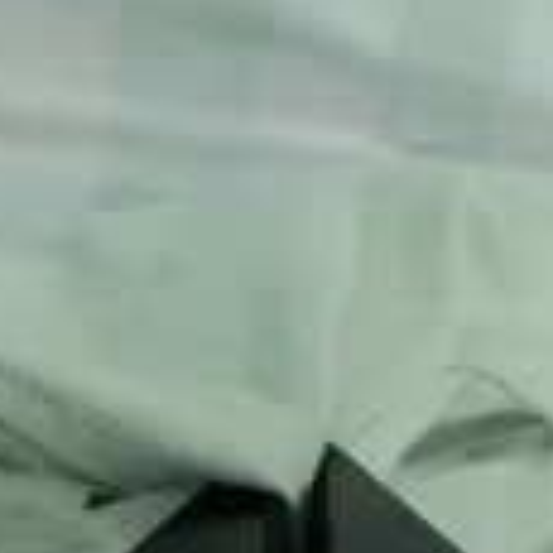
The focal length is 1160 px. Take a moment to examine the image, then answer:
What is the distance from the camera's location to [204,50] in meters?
0.284

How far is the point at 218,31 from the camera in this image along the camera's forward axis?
285mm

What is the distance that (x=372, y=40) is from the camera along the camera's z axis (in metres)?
0.307

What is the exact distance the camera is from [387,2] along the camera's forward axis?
1.011 feet

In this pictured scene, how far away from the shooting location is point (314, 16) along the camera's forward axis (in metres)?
0.298

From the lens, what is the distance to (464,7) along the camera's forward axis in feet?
1.053

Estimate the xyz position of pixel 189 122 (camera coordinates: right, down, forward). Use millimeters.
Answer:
(-21, -38, 285)

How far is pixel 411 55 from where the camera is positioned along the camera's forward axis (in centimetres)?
31.4

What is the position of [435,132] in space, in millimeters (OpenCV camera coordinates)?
(44, -40, 323)

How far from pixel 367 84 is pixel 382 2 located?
0.022 metres

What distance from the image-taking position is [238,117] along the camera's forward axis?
0.291m

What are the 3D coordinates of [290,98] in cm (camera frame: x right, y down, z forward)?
(0.4, -4.6, 29.8)

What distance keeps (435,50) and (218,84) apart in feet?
0.219

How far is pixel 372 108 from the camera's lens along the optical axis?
1.019 feet
